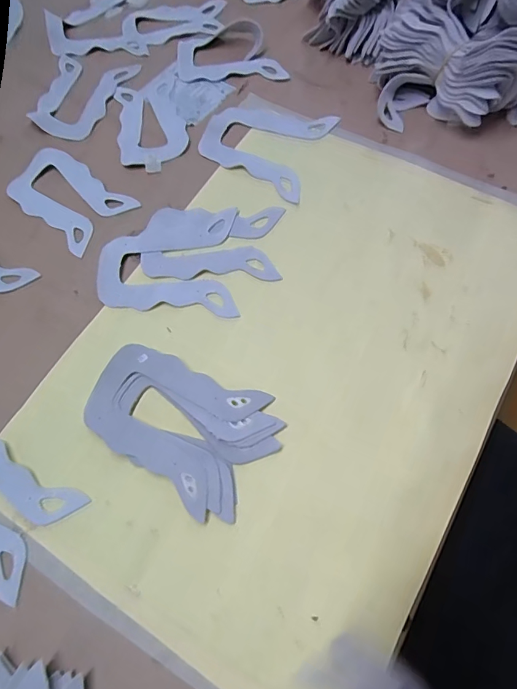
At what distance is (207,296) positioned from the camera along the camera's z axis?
0.365 m

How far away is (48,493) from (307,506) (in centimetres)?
19.1

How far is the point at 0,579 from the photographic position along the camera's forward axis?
0.944ft

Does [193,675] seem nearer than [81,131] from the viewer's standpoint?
Yes

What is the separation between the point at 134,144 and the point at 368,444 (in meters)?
0.367

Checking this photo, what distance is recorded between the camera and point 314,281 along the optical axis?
1.214 ft

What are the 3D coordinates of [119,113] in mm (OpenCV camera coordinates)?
(-150, -249, 455)

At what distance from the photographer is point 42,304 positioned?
1.209 ft

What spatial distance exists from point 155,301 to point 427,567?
286mm

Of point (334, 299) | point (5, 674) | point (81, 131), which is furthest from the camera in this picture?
point (81, 131)

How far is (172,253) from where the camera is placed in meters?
0.384

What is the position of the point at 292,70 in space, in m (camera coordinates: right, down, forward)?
(0.038, -0.304, 0.466)

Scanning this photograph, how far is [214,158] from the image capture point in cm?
42.5

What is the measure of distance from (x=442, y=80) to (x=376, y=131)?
7.1 cm

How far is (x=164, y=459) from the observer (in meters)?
0.304

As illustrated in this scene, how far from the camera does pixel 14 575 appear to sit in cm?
29.0

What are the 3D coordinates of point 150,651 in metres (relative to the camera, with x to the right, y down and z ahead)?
(-0.070, 0.197, 0.271)

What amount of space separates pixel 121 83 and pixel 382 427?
0.456 meters

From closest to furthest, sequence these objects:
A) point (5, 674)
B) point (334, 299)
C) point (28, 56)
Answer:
1. point (5, 674)
2. point (334, 299)
3. point (28, 56)

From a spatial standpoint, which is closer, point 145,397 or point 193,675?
point 193,675

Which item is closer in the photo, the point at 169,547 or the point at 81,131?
the point at 169,547

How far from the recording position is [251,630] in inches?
10.64

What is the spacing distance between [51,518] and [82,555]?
0.035 meters
